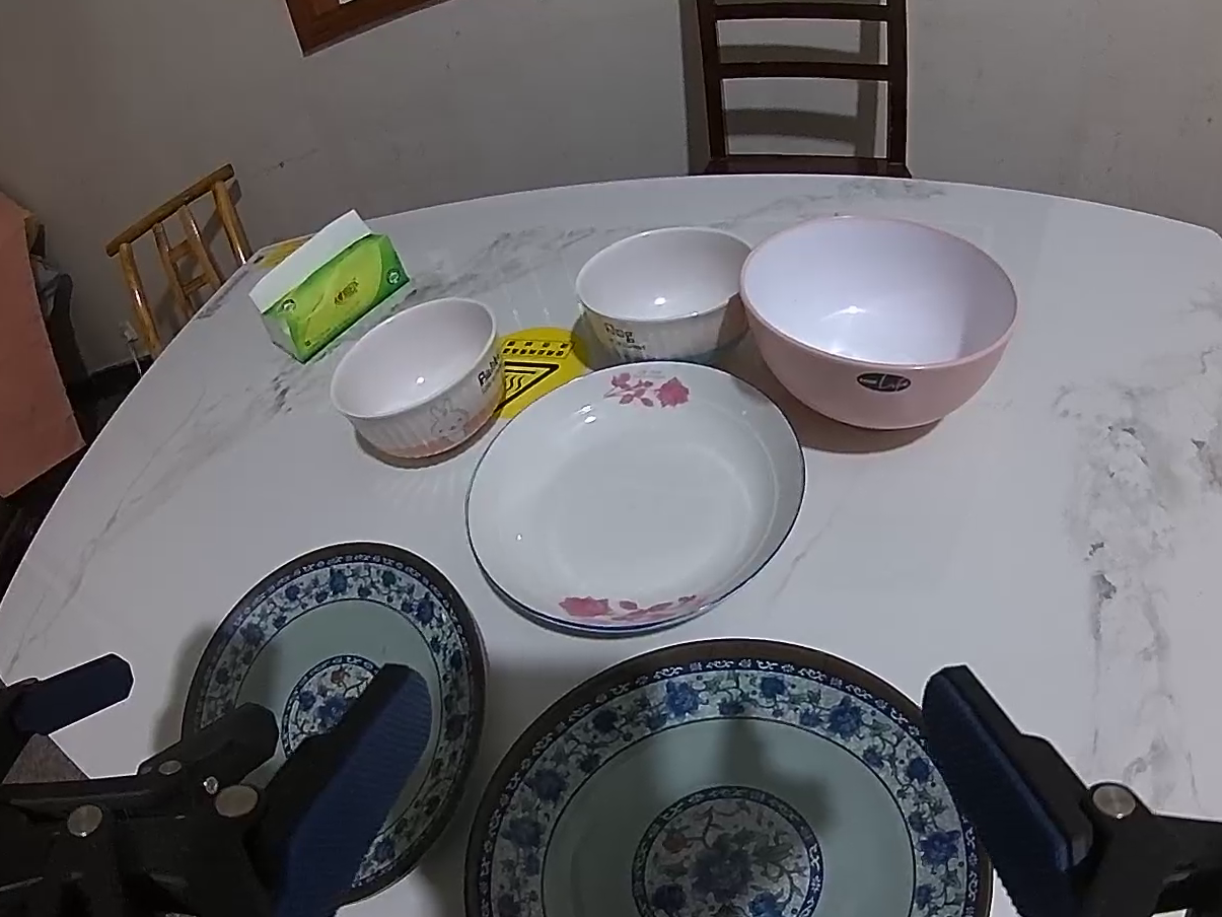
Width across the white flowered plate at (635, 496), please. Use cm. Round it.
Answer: Something like 17 centimeters.
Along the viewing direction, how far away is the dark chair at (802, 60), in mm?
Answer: Somewhere near 929 millimeters.
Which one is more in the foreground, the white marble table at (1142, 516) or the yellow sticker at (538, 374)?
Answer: The white marble table is in front.
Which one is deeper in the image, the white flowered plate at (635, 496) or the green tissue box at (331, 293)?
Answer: That would be the green tissue box.
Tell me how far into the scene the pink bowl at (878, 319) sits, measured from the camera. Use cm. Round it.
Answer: 38 centimeters or so.
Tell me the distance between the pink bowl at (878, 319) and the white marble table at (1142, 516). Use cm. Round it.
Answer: I'd say 21 centimeters.
